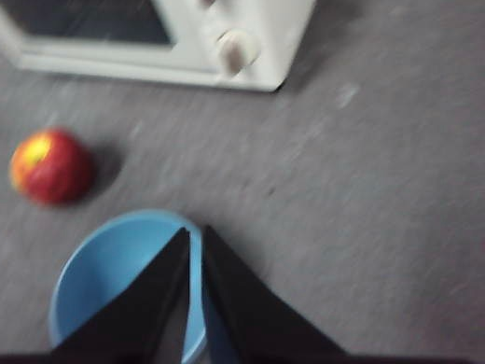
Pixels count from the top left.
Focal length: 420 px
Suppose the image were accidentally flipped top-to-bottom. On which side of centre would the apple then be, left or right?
Left.
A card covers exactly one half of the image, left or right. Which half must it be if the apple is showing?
Right.
